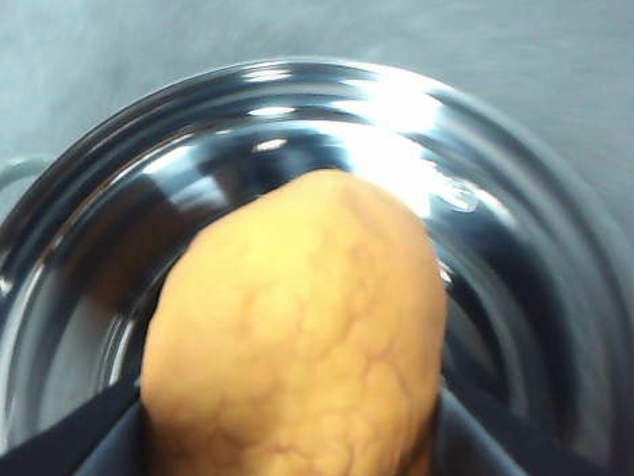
(1) Distance from point (x=358, y=369) to point (x=192, y=48), in cm?
Solution: around 38.7cm
(2) From where this photo was taken, how far away is point (x=75, y=323), in cm?
Solution: around 24.8cm
(3) Need depth of point (x=192, y=48) from the camera. Measure in cm.
Solution: around 43.4cm
(4) So which is further, point (x=515, y=421) or point (x=499, y=260)?
Solution: point (x=499, y=260)
